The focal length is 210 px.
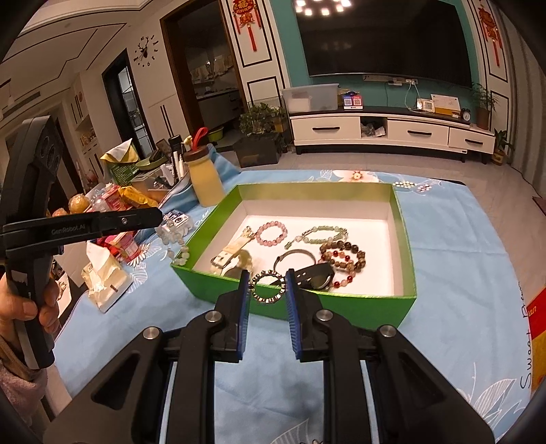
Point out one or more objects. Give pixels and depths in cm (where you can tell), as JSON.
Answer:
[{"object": "small studded metal ring", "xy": [268, 286]}, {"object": "brown bead bracelet", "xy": [342, 259]}, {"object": "pink bead bracelet", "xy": [271, 233]}, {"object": "watch", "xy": [316, 274], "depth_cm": 23.8}, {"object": "box", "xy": [342, 307], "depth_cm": 17.4}]

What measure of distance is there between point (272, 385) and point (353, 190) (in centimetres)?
29.1

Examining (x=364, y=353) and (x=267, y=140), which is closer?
(x=364, y=353)

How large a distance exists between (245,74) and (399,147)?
1641mm

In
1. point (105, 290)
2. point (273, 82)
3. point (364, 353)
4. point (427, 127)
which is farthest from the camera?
point (273, 82)

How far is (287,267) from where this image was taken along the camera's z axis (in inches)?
11.64

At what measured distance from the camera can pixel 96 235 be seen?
0.352 ft

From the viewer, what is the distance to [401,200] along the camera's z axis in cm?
35.9

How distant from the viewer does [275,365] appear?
18.6 centimetres

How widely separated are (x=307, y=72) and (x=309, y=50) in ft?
0.75

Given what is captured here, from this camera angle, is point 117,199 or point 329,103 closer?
point 117,199

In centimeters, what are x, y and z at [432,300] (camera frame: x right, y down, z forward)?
(20.3, 9.8, 19.1)

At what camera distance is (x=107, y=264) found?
28.7cm

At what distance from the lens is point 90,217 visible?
0.10 meters

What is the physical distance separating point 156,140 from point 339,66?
2.65m

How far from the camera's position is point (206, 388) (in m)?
0.04

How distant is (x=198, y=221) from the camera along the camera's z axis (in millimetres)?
452

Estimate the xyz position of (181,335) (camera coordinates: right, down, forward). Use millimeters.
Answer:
(-33, 43, 66)
